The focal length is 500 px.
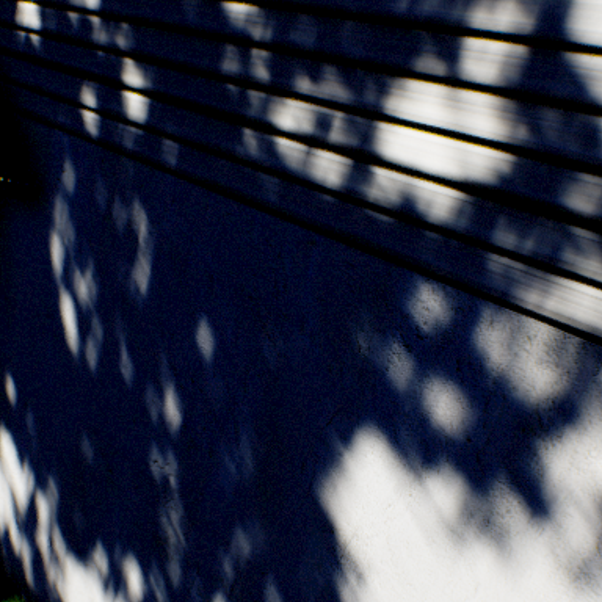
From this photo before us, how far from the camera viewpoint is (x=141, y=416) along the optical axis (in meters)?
2.93

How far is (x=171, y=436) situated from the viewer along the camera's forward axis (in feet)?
9.17

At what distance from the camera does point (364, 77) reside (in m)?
2.18

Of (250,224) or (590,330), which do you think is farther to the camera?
(250,224)

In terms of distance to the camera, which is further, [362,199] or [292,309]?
[292,309]

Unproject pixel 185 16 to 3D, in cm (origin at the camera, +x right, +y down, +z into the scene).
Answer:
(-59, -141, 271)

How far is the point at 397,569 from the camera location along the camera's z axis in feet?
6.77

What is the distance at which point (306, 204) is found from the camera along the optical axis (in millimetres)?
2323

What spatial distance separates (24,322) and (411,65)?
10.0 ft

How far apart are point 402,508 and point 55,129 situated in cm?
308

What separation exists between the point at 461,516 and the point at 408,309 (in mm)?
855

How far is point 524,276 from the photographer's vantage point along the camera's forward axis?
6.03 feet

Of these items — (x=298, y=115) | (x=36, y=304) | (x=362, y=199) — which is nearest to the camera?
(x=362, y=199)

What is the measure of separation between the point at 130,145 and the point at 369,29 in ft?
4.83

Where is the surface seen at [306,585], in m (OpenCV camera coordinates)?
(0.03, 1.40, 2.31)

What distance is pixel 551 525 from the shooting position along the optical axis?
176 centimetres

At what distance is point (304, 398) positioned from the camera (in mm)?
2320

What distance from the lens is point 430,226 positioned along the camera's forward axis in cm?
202

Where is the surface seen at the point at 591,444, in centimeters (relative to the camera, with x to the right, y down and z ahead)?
(100, 50, 171)

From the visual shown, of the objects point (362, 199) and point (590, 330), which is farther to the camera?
point (362, 199)

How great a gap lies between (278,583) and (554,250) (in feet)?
6.51

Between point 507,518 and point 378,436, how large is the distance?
0.58 m

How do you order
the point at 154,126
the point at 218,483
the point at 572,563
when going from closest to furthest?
1. the point at 572,563
2. the point at 218,483
3. the point at 154,126
